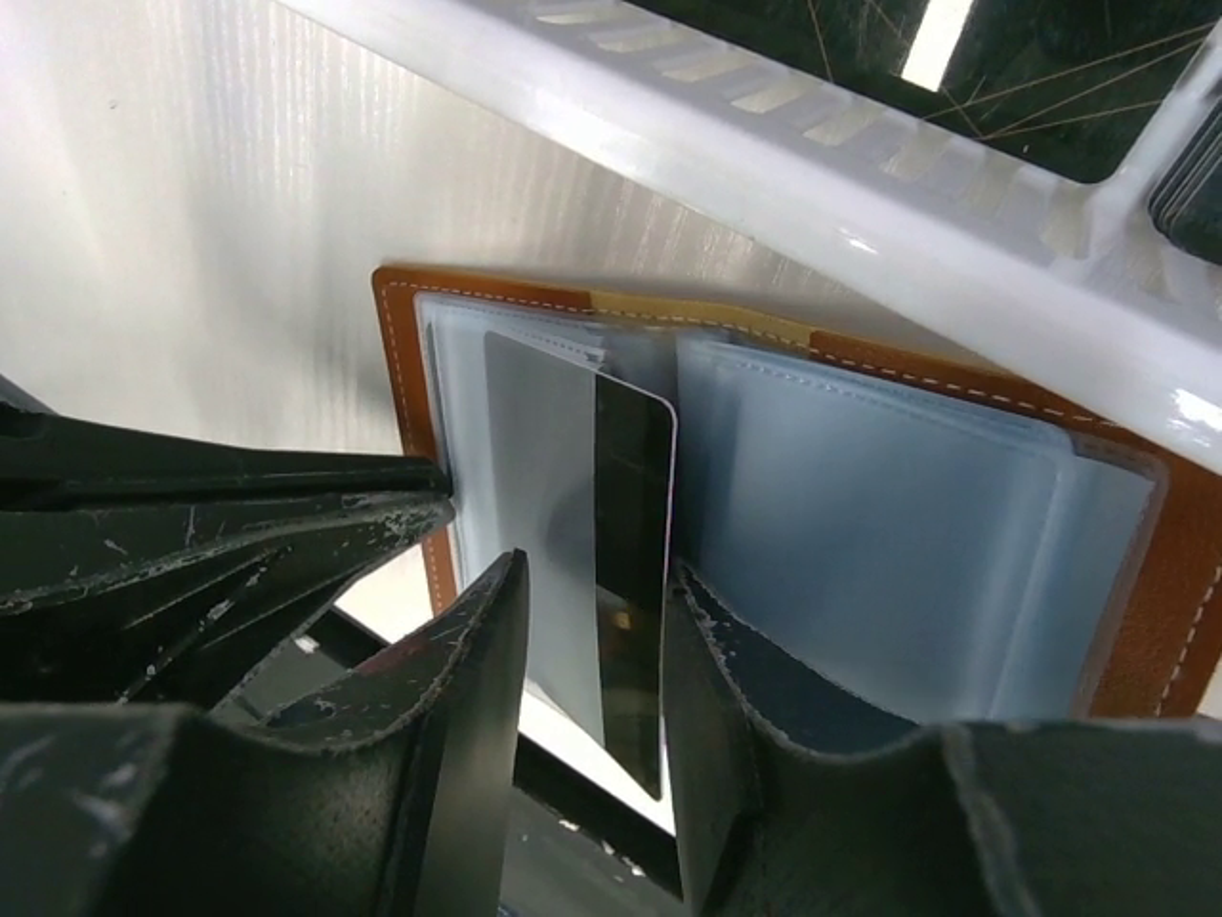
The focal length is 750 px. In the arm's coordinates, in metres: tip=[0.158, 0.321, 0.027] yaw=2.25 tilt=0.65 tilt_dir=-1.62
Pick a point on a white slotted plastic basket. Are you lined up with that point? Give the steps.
White slotted plastic basket: pixel (802, 172)
Going straight down, the gripper lands at: (592, 566)
Gap right in the image ≈ 0.041 m
Gap up in the image ≈ 0.078 m
Image right, in the arm's axes = (cos(yaw), sin(yaw)) = (cos(2.25), sin(2.25)) = (-0.628, 0.778)
Image up, in the arm's axes = (-sin(yaw), cos(yaw)) = (-0.778, -0.628)
Move = gap right × image right + gap up × image up = 0.041 × (-0.628, 0.778) + 0.078 × (-0.778, -0.628) = (-0.086, -0.017) m
Goal = tip + move = (0.158, 0.321) + (-0.086, -0.017) = (0.072, 0.304) m
Distance to move = √((-0.086)² + (-0.017)²) = 0.088 m
Lined up (within 0.02 m)? 0.088 ≥ 0.02, so no
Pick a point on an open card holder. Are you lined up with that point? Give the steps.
Open card holder: pixel (898, 554)
Going straight down, the gripper lands at: (592, 566)
Gap right in the image ≈ 0.055 m
Gap up in the image ≈ 0.022 m
Image right, in the arm's axes = (cos(yaw), sin(yaw)) = (cos(2.25), sin(2.25)) = (-0.628, 0.778)
Image up, in the arm's axes = (-sin(yaw), cos(yaw)) = (-0.778, -0.628)
Move = gap right × image right + gap up × image up = 0.055 × (-0.628, 0.778) + 0.022 × (-0.778, -0.628) = (-0.052, 0.029) m
Goal = tip + move = (0.158, 0.321) + (-0.052, 0.029) = (0.106, 0.350) m
Distance to move = √((-0.052)² + 0.029²) = 0.060 m
Lined up (within 0.02 m)? 0.060 ≥ 0.02, so no
